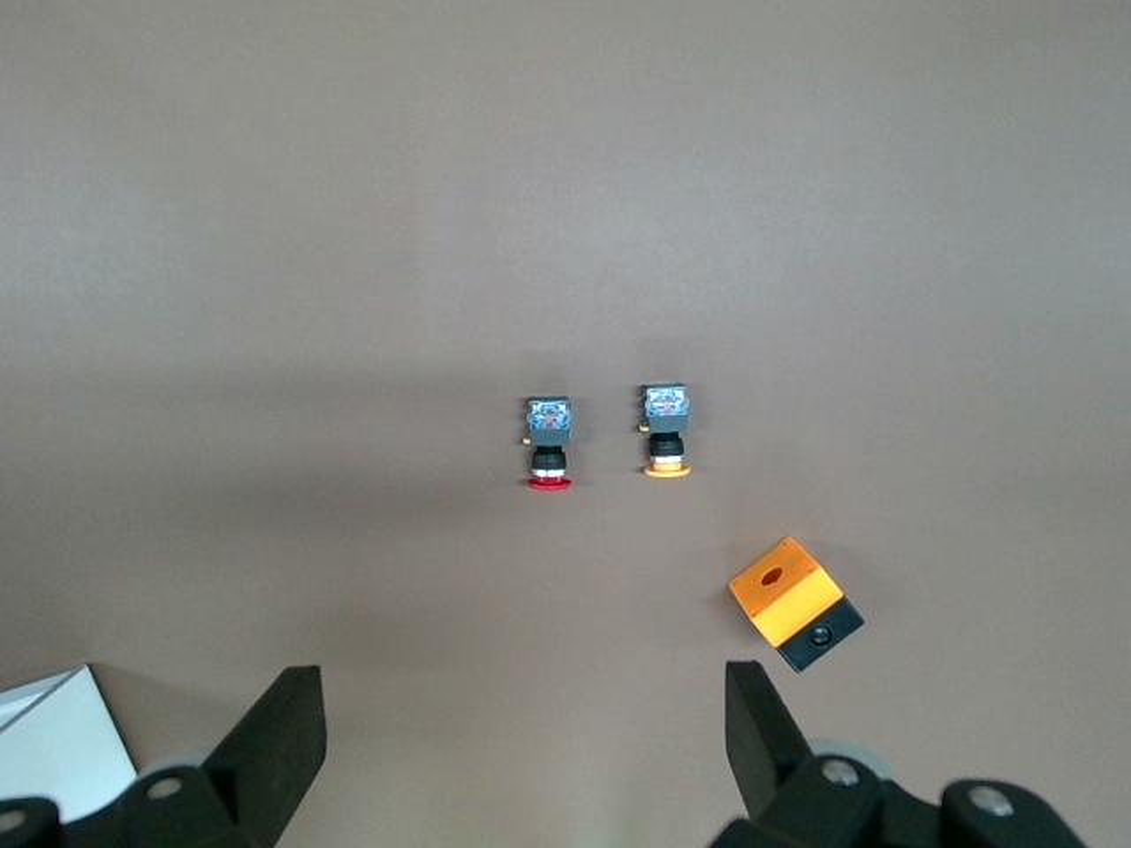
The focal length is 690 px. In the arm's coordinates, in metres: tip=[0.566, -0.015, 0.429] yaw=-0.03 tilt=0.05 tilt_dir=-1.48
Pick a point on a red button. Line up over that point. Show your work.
Red button: pixel (550, 440)
Spot straight below the gripper: (548, 419)
Error right in the image ≈ 0.002 m
Error up in the image ≈ -0.018 m
Image right, in the arm's axes = (cos(yaw), sin(yaw)) = (cos(-0.03), sin(-0.03)) = (1.000, -0.030)
Image up, in the arm's axes = (-sin(yaw), cos(yaw)) = (0.030, 1.000)
Move = error right × image right + error up × image up = 0.002 × (1.000, -0.030) + (-0.018) × (0.030, 1.000) = (0.001, -0.018) m
Target = tip + move = (0.566, -0.015) + (0.001, -0.018) = (0.567, -0.033) m
Length of the move = √(0.001² + (-0.018)²) = 0.018 m
Already lined up (within 0.02 m)? 0.018 < 0.02, so yes
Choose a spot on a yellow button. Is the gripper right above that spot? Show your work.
Yellow button: pixel (667, 433)
Spot straight below the gripper: (548, 419)
Error right in the image ≈ 0.098 m
Error up in the image ≈ -0.015 m
Image right, in the arm's axes = (cos(yaw), sin(yaw)) = (cos(-0.03), sin(-0.03)) = (1.000, -0.030)
Image up, in the arm's axes = (-sin(yaw), cos(yaw)) = (0.030, 1.000)
Move = error right × image right + error up × image up = 0.098 × (1.000, -0.030) + (-0.015) × (0.030, 1.000) = (0.098, -0.018) m
Target = tip + move = (0.566, -0.015) + (0.098, -0.018) = (0.664, -0.033) m
Length of the move = √(0.098² + (-0.018)²) = 0.100 m
Lined up (within 0.02 m)? 0.100 ≥ 0.02, so no
